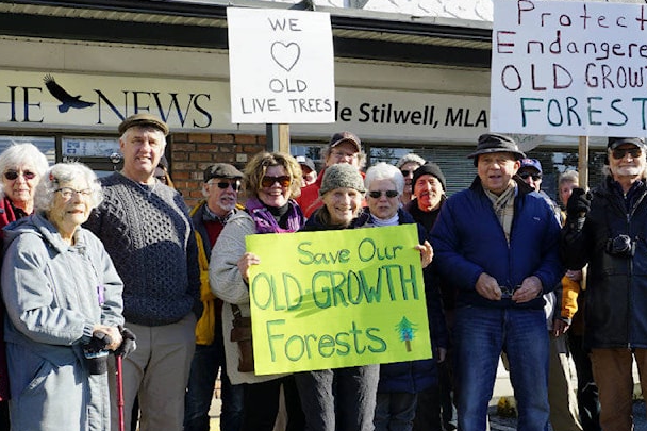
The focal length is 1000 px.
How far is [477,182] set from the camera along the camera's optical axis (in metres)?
5.37

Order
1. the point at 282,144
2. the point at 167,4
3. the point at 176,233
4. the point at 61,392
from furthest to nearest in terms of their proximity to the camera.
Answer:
the point at 167,4, the point at 282,144, the point at 176,233, the point at 61,392

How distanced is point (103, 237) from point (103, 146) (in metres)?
3.97

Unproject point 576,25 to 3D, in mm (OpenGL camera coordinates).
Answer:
(1546, 1166, -6071)

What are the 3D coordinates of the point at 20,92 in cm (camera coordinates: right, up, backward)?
(-242, 99, -814)

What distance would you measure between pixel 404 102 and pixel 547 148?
1748 millimetres

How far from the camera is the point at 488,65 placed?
31.2ft

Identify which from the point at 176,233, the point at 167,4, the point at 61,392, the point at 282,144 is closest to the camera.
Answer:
the point at 61,392

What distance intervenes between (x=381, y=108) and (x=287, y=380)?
190 inches

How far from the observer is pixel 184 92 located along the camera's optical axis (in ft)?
28.5

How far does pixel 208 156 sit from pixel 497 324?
13.9 ft

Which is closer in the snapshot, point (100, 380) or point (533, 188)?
point (100, 380)

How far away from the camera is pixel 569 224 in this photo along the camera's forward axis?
5.16 m

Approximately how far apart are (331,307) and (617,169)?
1.70 m

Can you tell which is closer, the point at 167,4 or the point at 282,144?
the point at 282,144

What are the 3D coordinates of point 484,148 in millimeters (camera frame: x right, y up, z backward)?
(851, 354, -5253)

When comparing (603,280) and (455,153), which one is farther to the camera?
(455,153)

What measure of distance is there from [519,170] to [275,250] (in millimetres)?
2180

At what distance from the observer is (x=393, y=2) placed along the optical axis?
8.74 m

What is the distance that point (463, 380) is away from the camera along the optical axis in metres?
5.24

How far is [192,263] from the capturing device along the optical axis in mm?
5024

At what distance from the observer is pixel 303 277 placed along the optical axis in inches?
190

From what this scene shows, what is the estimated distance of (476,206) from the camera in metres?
5.28
